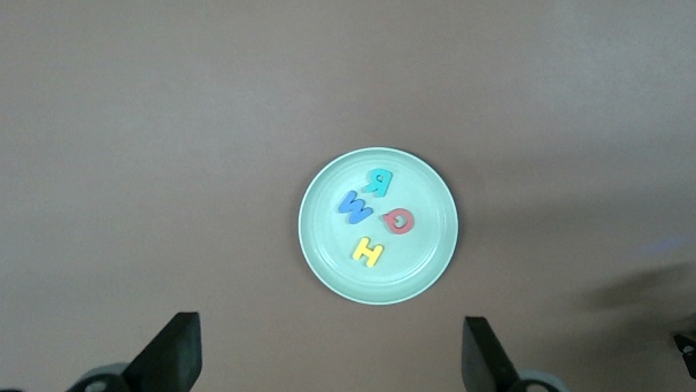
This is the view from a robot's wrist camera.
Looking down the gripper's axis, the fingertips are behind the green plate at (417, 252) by 40.8 cm.
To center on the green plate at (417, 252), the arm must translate right.
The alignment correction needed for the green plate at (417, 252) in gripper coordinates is 8.3 cm right and 8.0 cm down.
